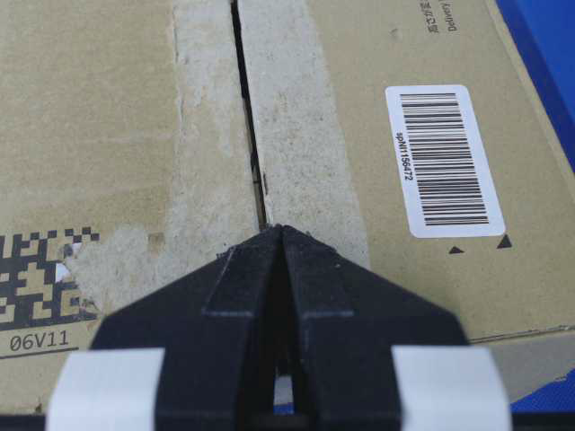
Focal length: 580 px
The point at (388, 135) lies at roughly 18.9 centimetres from the camera.
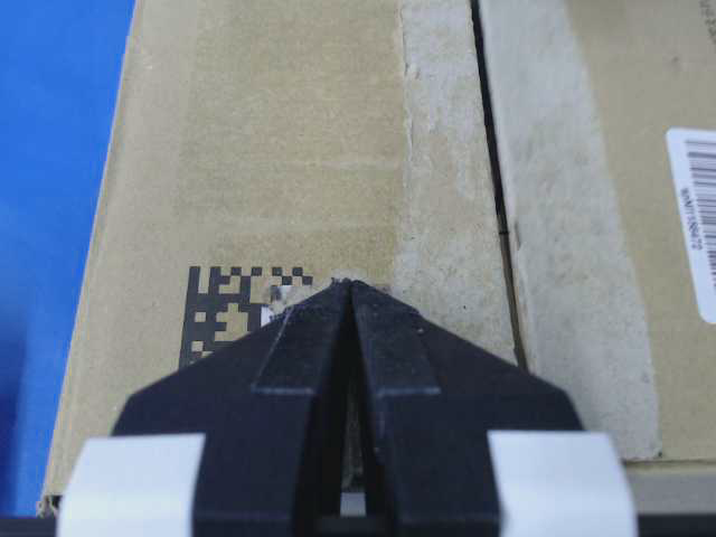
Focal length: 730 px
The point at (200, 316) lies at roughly 17.1 centimetres from the camera.
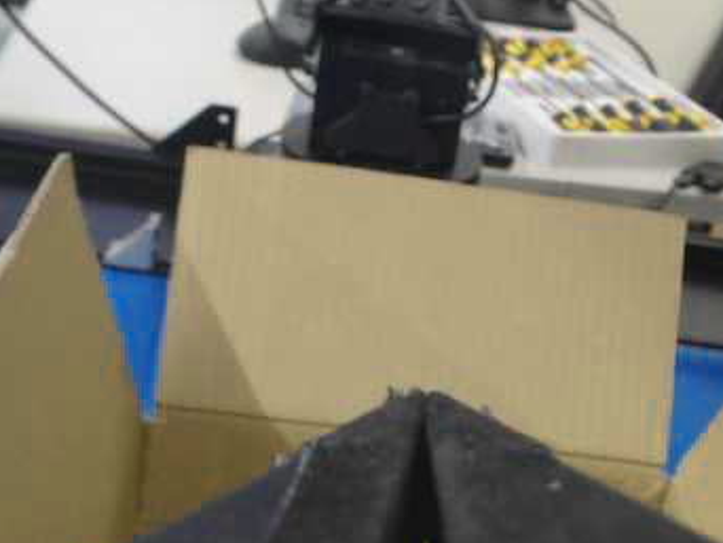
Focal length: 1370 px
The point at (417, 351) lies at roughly 43.6 centimetres from the camera.
